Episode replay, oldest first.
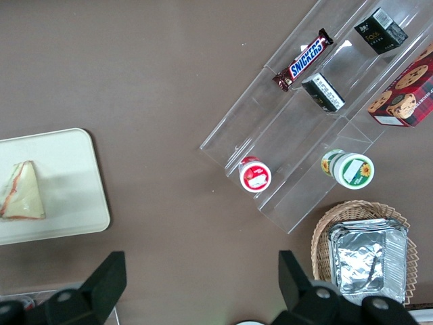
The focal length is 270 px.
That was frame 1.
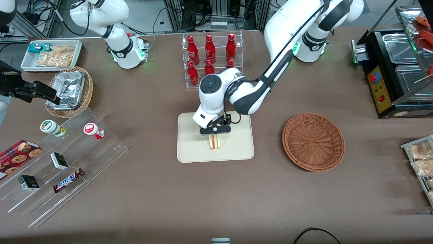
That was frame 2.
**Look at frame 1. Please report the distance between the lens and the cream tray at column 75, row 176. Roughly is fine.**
64 cm

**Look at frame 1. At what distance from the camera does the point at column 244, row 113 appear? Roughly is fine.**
60 cm

